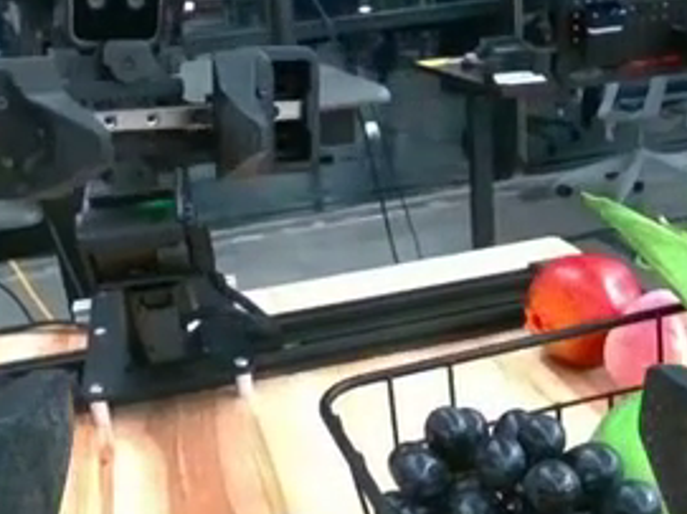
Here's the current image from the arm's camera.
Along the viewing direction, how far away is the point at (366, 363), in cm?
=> approx. 61.7cm
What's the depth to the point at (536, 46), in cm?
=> approx. 247.0cm
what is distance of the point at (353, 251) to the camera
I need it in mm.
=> approx. 3205mm
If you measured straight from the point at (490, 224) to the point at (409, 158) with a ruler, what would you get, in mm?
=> approx. 1038mm
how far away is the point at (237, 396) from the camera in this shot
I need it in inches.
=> approx. 23.0in
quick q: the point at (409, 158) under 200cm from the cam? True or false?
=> false
